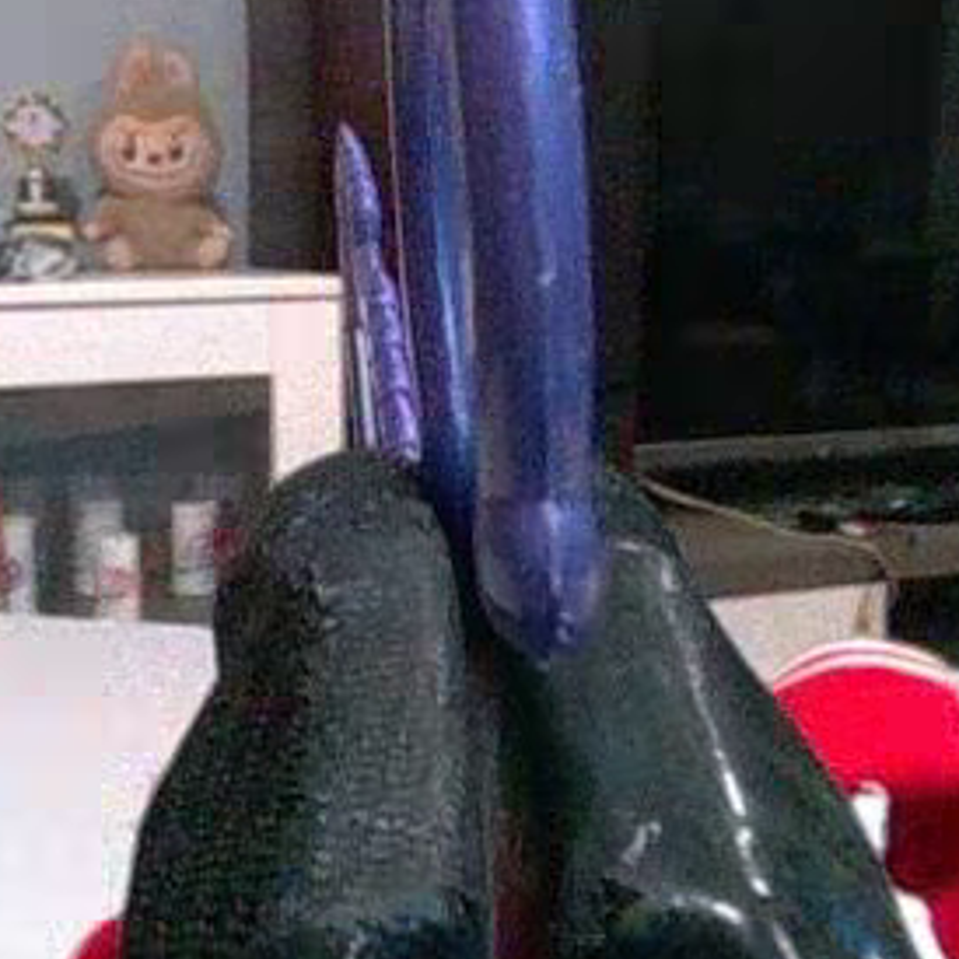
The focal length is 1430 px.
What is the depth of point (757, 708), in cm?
6.7
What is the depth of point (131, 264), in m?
1.40
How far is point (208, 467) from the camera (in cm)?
119.9
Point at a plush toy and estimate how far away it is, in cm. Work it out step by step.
Location: (159, 152)
Endpoints: (96, 155), (218, 155)
Span in pixels = 218 - 96 = 122 px
True span ~ 11.9 cm
Depth = focal length * true span / span in pixels = 1430 * 11.9 / 122 = 139.5 cm
